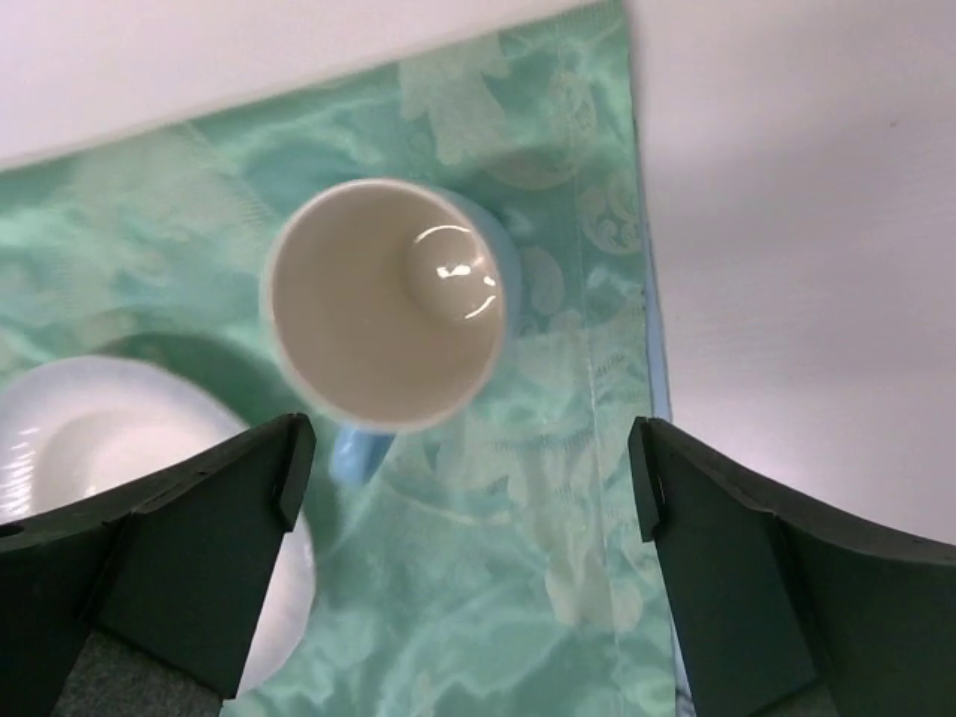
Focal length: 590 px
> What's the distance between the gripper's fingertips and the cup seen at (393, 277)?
~0.141 metres.
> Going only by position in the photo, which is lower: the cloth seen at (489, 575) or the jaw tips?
The cloth seen at (489, 575).
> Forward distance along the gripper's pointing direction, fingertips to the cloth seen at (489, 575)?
~0.031 metres.
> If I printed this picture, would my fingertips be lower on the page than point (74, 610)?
No.
